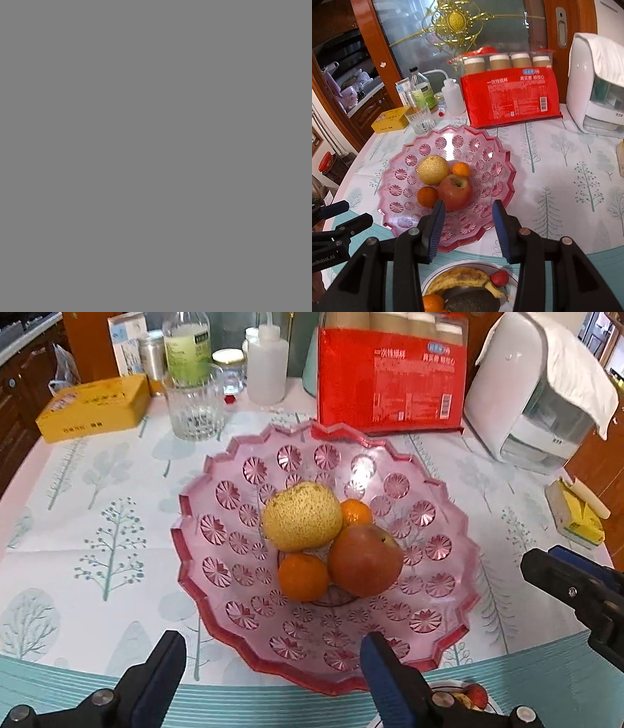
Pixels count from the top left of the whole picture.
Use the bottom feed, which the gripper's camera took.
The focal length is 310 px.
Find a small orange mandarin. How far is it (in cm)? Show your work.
Pixel: (303, 578)
Edge pixels: (277, 577), (329, 577)
Span in pixels = 329 - 277 = 52 px
Actual span ≈ 4.4 cm
Distance from the camera = focal length * actual span / span in pixels = 310 * 4.4 / 52 = 26.2 cm
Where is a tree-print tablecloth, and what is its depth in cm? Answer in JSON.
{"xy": [79, 539], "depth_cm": 30.8}
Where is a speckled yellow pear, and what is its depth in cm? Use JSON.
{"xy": [300, 517], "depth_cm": 25.9}
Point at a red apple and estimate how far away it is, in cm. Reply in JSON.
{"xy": [365, 560], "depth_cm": 25.2}
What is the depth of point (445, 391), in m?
0.38
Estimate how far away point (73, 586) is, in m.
0.28
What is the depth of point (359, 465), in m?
0.33
